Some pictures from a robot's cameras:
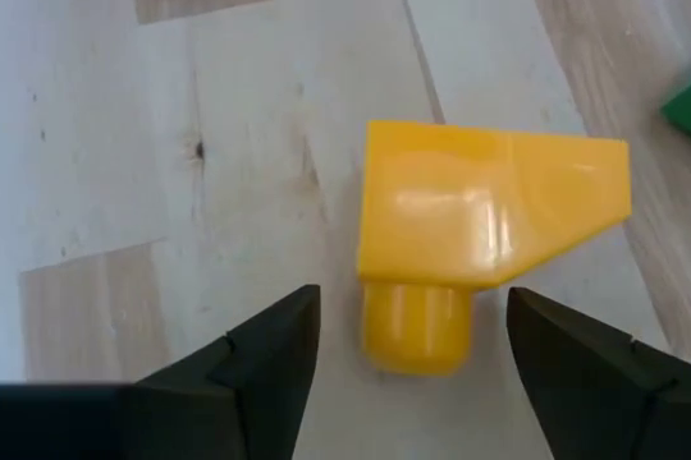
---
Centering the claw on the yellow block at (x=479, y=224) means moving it 0 inches right and 1 inch up.
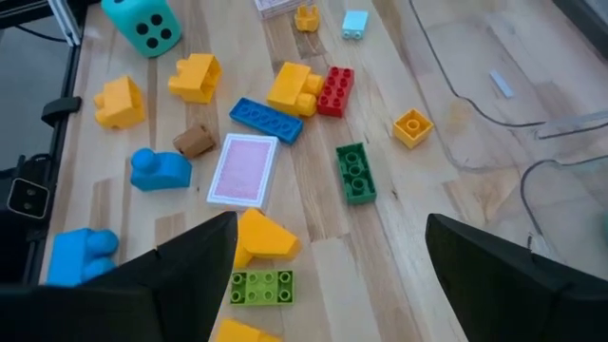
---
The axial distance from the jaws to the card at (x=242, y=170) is 10 inches.
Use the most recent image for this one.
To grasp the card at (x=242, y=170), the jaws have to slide left.
